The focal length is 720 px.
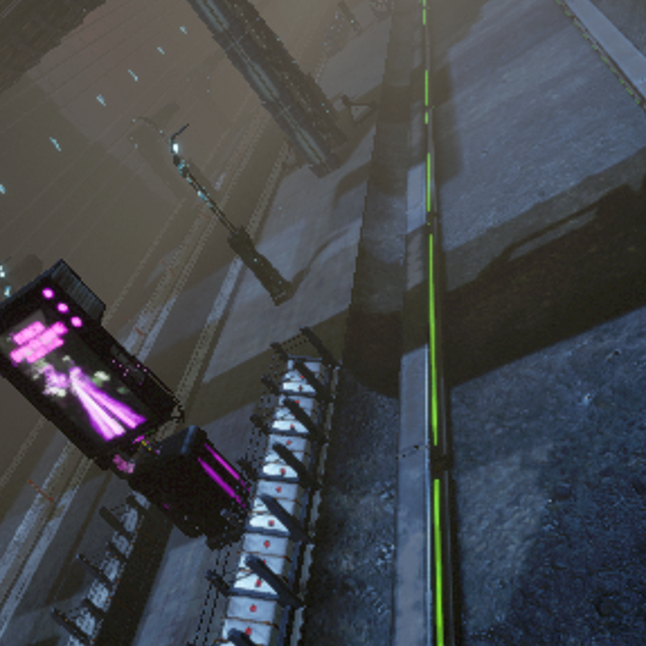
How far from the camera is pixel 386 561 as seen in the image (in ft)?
40.3

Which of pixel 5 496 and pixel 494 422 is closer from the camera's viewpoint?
pixel 494 422

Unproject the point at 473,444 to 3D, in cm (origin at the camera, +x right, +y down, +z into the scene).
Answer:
(267, 218, 1348)

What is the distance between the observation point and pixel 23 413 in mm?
26625

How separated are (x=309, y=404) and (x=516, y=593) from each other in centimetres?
571

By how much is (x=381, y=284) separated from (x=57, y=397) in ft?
32.3

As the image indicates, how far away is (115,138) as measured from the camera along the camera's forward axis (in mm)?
39782

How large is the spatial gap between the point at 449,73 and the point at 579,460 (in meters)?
24.6

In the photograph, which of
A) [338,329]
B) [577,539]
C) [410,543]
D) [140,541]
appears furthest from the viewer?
[338,329]

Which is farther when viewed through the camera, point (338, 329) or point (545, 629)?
point (338, 329)

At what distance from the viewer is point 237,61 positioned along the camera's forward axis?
25626 mm

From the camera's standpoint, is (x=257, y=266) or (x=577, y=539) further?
(x=257, y=266)

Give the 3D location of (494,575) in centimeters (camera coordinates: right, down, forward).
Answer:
(248, 372, 1113)

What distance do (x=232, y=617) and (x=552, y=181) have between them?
1365cm

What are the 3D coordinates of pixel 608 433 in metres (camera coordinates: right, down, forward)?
(4.44, 1.71, 11.87)

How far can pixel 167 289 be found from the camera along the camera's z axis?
29.6m

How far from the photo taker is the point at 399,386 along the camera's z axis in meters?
14.9

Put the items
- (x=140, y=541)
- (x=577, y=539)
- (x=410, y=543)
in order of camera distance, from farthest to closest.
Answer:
(x=140, y=541)
(x=410, y=543)
(x=577, y=539)

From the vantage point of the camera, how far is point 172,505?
519 inches

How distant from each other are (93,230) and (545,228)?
24017 millimetres

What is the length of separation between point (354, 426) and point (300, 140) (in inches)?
602

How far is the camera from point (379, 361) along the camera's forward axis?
55.1ft

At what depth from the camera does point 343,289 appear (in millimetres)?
19152
